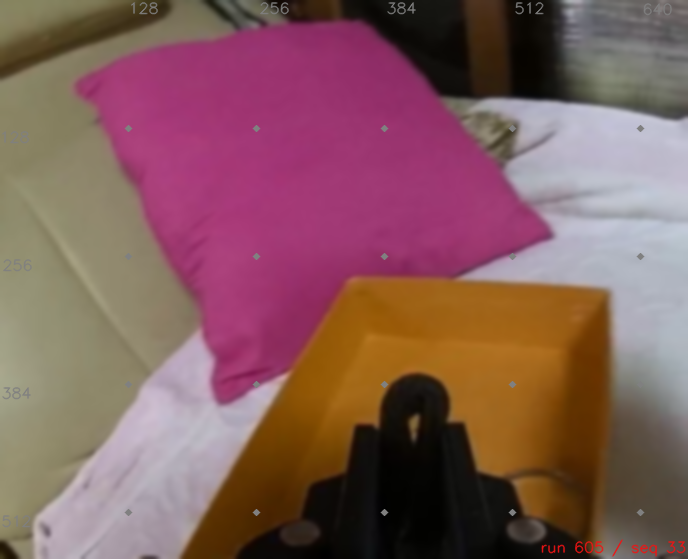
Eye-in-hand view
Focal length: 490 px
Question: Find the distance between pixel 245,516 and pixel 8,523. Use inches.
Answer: 10.4in.

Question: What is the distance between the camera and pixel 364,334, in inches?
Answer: 16.3in.

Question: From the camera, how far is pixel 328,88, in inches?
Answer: 18.6in.

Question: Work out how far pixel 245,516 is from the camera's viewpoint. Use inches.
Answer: 10.6in.

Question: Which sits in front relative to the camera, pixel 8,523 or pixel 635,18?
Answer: Pixel 8,523.

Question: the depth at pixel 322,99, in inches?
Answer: 18.1in.

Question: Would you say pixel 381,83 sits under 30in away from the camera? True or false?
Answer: True.

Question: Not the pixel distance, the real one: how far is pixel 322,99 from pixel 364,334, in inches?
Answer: 9.1in.

